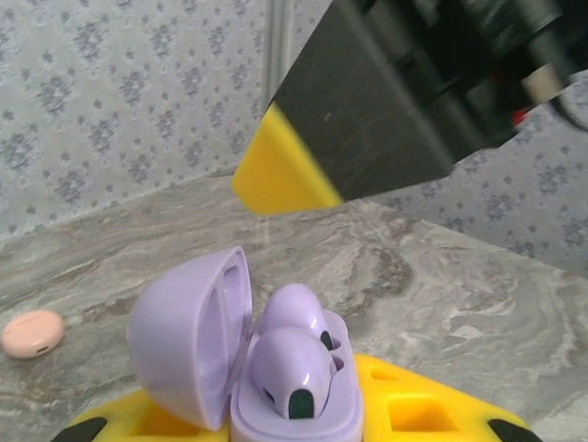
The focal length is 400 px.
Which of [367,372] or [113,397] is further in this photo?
[113,397]

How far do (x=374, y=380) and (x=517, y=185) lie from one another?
637 millimetres

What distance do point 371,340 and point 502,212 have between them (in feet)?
1.20

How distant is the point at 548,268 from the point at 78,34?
0.71 m

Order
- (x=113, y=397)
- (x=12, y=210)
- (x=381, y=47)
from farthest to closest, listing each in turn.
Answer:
(x=12, y=210) > (x=113, y=397) > (x=381, y=47)

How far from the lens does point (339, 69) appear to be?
10.7 centimetres

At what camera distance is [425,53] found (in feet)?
0.34

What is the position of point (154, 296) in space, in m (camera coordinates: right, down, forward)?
(-0.021, 0.011, 0.058)

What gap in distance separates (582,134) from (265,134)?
0.59 meters

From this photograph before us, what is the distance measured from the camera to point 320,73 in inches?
4.31

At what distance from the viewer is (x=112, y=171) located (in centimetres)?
61.5

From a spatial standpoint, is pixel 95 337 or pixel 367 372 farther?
pixel 95 337

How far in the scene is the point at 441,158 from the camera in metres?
0.11

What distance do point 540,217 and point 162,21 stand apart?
2.111ft

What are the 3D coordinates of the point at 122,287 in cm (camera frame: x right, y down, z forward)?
(-19.1, 7.4, 43.9)

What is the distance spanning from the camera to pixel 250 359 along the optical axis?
0.208ft

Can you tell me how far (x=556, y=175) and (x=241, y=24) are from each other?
0.58 meters

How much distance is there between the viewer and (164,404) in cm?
5.7

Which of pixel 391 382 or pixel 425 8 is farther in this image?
pixel 425 8

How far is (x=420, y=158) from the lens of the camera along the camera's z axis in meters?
0.11

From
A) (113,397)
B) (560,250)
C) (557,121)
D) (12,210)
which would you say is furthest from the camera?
(560,250)

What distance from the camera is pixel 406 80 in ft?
0.34

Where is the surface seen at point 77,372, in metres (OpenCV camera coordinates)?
(-0.185, 0.130, 0.334)
